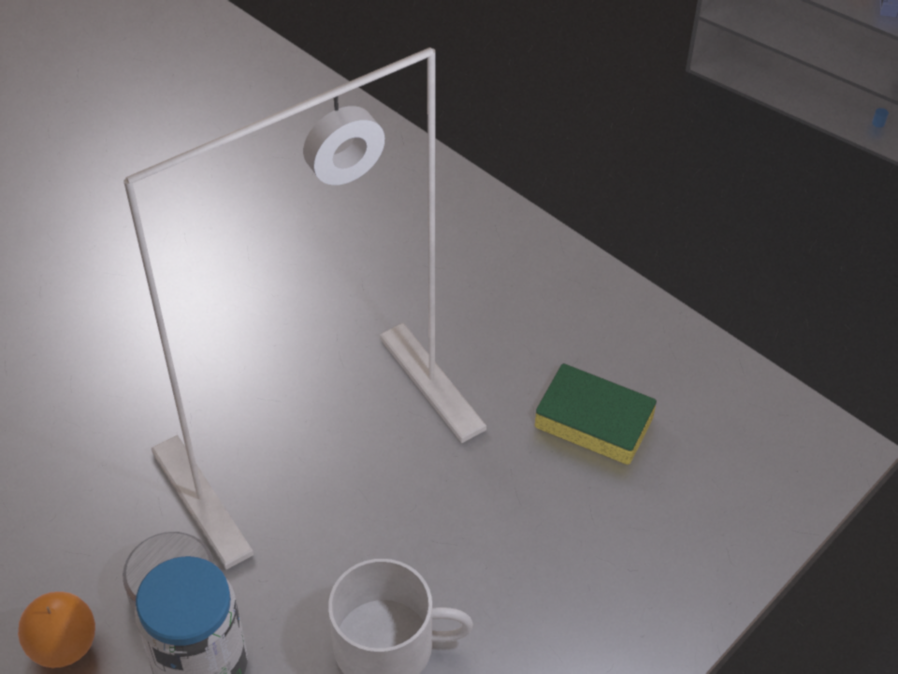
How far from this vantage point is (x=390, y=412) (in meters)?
1.55

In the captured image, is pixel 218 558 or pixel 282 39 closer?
pixel 218 558

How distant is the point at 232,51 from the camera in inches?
74.53

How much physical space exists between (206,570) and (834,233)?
5.462 feet

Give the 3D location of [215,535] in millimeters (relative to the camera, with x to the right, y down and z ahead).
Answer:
(-225, 192, 1444)

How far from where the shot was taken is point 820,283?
2.57m

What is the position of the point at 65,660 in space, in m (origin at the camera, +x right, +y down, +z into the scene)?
(-0.343, 0.289, 1.340)

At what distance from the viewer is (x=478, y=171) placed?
1765 mm

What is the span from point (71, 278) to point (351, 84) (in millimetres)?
599

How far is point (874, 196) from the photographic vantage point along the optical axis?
2698 millimetres

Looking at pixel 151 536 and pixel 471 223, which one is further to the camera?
pixel 471 223

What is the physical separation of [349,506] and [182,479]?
16.7cm

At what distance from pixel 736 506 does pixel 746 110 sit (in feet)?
4.92

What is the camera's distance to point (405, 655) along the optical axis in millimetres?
1319

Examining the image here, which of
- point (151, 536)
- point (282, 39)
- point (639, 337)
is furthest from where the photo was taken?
point (282, 39)

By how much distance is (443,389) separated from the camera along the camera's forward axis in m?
1.55

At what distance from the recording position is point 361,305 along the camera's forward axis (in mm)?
1638
